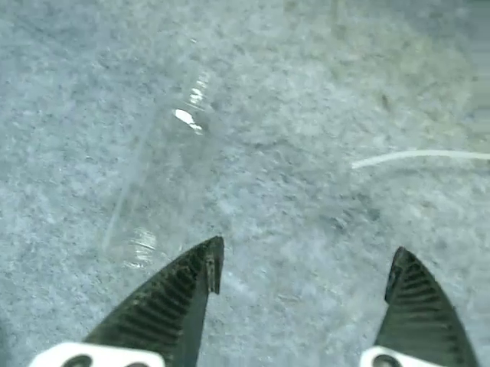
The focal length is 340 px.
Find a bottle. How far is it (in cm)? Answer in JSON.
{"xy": [162, 193], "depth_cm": 21.6}
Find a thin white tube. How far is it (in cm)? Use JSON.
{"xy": [373, 160], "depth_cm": 20.3}
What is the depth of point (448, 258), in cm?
19.7
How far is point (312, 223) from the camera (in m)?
0.206
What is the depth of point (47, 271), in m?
0.224
